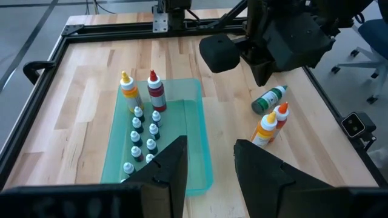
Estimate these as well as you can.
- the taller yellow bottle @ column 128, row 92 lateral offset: 15.7 centimetres left
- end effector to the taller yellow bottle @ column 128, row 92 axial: 31.3 centimetres
